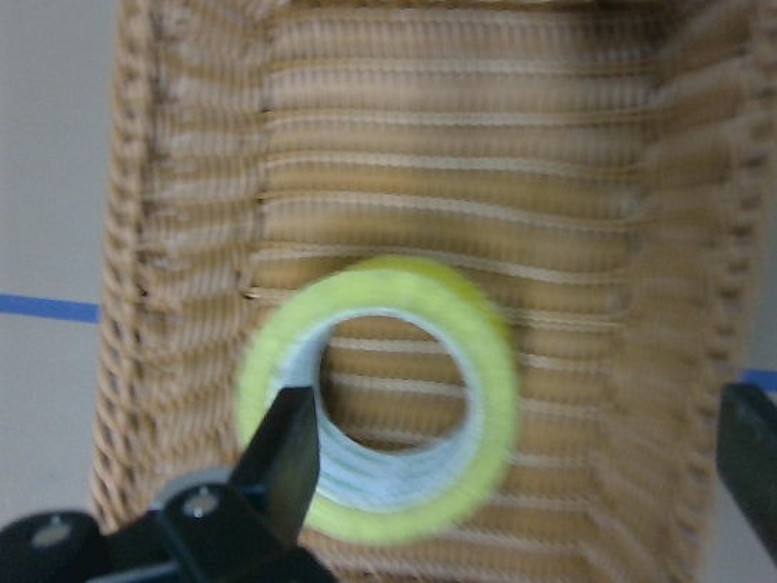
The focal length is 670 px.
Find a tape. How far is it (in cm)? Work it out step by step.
Location: (376, 497)
Opposite edges: (302, 291), (475, 509)
Apparent size = √((475 - 302)² + (509 - 291)²) = 278 px
True size ≈ 11.2 cm
Distance = focal length · true size / apparent size = 670 · 11.2 / 278 = 27.0 cm
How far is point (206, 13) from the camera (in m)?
0.272
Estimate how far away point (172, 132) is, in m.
0.267
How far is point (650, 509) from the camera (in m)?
0.270
